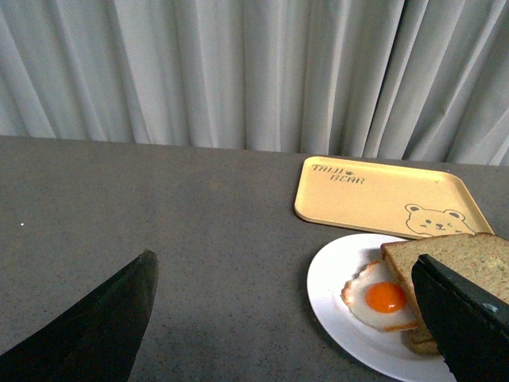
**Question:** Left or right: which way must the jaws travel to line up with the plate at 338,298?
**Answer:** Right.

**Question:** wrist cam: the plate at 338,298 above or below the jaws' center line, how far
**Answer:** 22.7 centimetres down.

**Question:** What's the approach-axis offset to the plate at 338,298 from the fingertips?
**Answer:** 18.9 centimetres.

